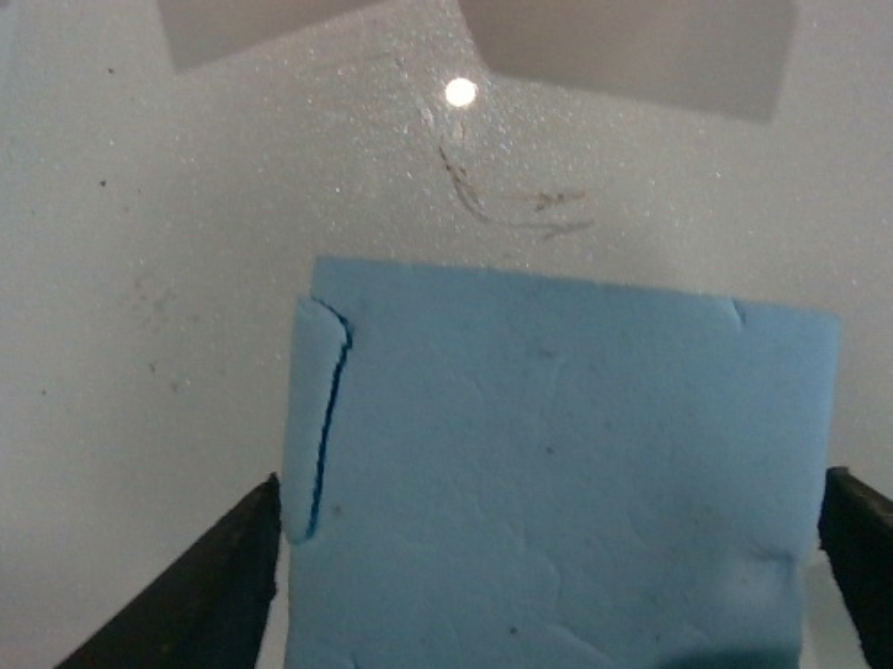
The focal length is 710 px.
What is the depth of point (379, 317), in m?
0.082
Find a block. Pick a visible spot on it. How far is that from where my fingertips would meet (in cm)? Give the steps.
Where the fingertips would meet: pixel (518, 491), depth ≈ 10.0 cm
Block: pixel (550, 518), depth ≈ 7.6 cm
Ahead = object depth - fingertip depth = 7.6 - 10.0 = -2.4 cm
Right of the fingertips ≈ 0.2 cm
Down from the fingertips ≈ -0.2 cm
Straight-line distance = sqrt(ahead^2 + right^2 + down^2) = sqrt((-2.4)^2 + 0.2^2 + (-0.2)^2) = 2.4 cm
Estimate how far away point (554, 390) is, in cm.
7.8
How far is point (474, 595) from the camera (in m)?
0.077
